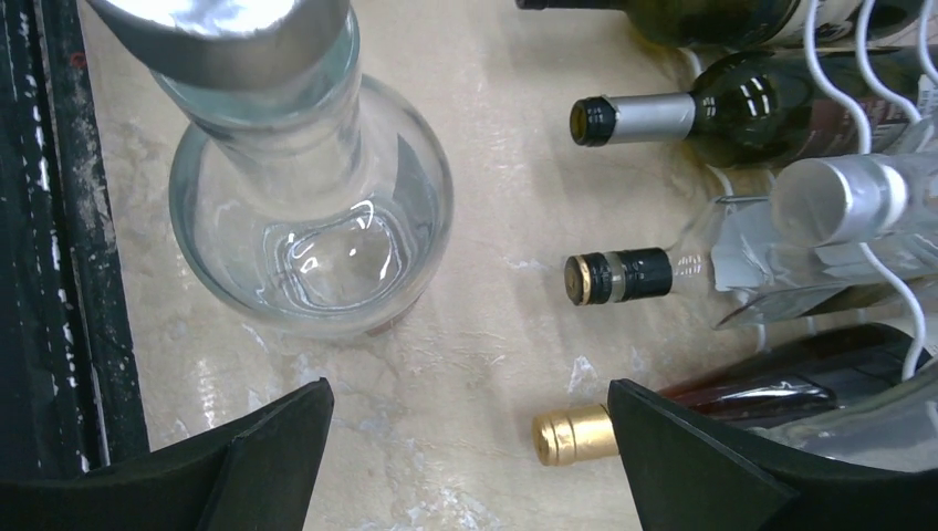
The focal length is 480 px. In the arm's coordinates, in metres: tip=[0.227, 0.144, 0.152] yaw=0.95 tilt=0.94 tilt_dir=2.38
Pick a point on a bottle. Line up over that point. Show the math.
Bottle: pixel (757, 118)
Going straight down, the gripper lands at: (426, 377)
Error right in the image ≈ 0.191 m
Error up in the image ≈ 0.150 m
Image right, in the arm's axes = (cos(yaw), sin(yaw)) = (cos(0.95), sin(0.95)) = (0.582, 0.813)
Image up, in the arm's axes = (-sin(yaw), cos(yaw)) = (-0.813, 0.582)
Move = error right × image right + error up × image up = 0.191 × (0.582, 0.813) + 0.150 × (-0.813, 0.582) = (-0.011, 0.243) m
Target = tip + move = (0.227, 0.144) + (-0.011, 0.243) = (0.216, 0.387) m
Distance to move = √((-0.011)² + 0.243²) = 0.243 m
Already lined up (within 0.02 m)? 0.243 ≥ 0.02, so no
